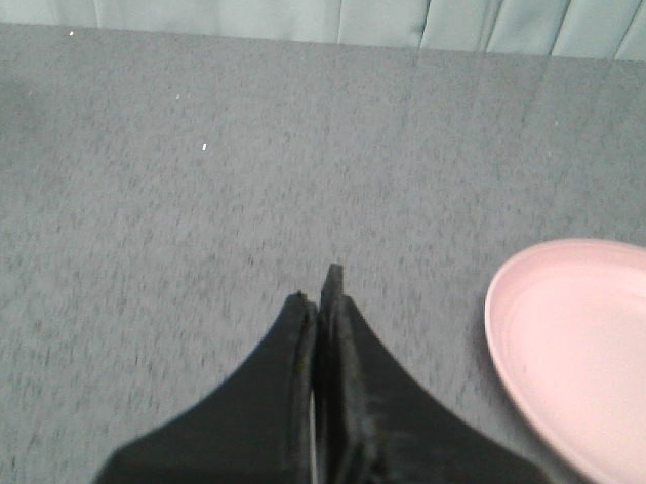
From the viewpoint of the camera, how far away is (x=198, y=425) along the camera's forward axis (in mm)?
67

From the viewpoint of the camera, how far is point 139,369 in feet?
0.963

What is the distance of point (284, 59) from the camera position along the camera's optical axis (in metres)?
0.633

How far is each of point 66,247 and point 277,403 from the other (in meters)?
0.339

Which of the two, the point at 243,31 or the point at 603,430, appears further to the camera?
the point at 243,31

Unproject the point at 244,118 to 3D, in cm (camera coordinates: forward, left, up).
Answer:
(51.6, 8.1, 12.8)

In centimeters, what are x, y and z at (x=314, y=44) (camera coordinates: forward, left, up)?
(67.8, 1.2, 27.0)

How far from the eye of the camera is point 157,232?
1.245 feet

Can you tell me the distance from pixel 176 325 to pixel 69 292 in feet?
0.253

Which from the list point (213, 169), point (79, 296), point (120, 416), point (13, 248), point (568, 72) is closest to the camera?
point (120, 416)

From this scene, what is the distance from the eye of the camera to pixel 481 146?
50.7 centimetres

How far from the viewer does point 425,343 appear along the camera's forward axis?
1.051 feet

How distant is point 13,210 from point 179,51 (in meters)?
0.330

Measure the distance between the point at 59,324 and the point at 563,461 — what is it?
0.296 m

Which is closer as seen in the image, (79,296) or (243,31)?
(79,296)

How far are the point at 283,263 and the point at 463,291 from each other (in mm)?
129

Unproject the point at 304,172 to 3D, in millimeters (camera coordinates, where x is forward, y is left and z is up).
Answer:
(452, 17, 63)

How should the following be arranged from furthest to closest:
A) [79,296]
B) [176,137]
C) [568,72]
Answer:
[568,72] → [176,137] → [79,296]

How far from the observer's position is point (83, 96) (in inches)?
20.67

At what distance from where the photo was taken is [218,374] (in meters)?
0.294

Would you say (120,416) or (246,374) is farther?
(120,416)

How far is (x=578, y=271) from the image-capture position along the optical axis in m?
0.363

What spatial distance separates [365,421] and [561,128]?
56.1 centimetres
